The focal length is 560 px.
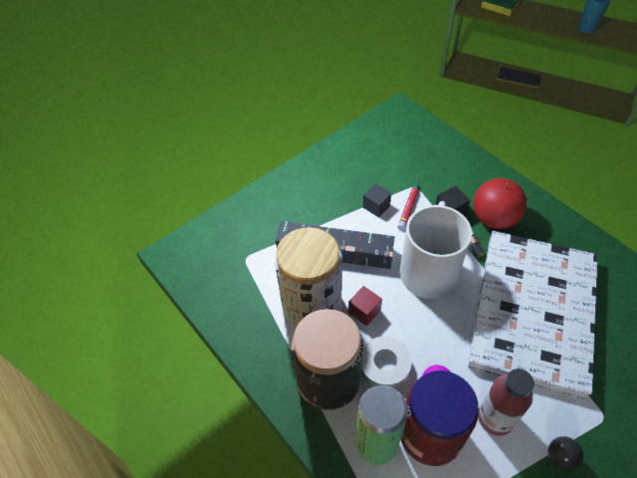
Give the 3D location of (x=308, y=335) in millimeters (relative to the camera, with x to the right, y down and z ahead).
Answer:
(-12, 113, 662)

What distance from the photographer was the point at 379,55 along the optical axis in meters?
2.237

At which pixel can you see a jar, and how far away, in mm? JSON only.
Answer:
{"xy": [439, 417], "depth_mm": 610}

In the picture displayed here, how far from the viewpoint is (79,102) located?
6.971 ft

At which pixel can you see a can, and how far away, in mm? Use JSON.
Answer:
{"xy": [380, 424], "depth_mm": 590}

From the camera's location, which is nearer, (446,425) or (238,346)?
(446,425)

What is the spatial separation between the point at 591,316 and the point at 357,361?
1.180 feet

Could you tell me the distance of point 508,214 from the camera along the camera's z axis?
85.1 cm

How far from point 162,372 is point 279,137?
911 mm

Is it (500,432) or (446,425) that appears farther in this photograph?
(500,432)

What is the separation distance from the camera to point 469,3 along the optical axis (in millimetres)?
1952

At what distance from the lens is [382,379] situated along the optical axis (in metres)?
0.739

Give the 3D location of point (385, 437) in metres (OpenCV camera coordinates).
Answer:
(0.072, 0.212, 0.598)

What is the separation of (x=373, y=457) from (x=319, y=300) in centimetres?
20.4

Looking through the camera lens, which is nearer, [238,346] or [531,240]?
[238,346]

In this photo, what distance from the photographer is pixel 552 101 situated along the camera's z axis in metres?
2.032

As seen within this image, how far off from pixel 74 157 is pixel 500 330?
1.662 m

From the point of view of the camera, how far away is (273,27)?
7.783 feet

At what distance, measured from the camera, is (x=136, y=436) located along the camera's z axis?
1.373 m

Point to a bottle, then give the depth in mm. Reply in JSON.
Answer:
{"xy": [507, 402], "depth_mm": 639}
